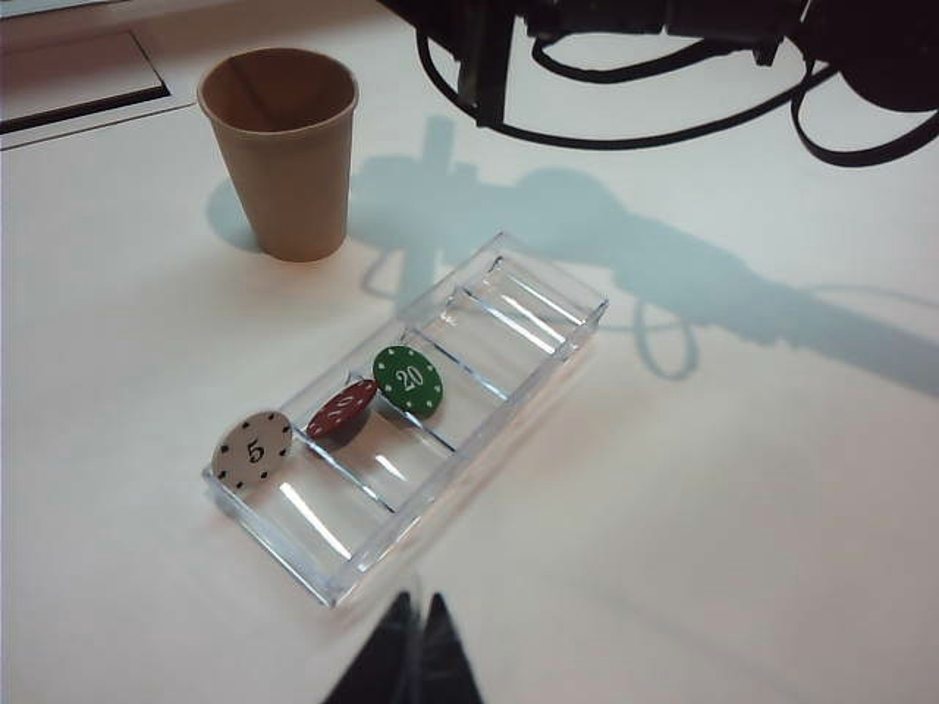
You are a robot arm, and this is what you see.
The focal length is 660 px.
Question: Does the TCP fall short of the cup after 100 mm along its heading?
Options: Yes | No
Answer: Yes

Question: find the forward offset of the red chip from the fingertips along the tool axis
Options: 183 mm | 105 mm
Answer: 183 mm

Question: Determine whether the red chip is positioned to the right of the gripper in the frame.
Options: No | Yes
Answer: No

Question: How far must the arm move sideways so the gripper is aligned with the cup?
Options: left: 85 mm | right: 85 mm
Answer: left: 85 mm

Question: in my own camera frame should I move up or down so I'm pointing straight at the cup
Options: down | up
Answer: up

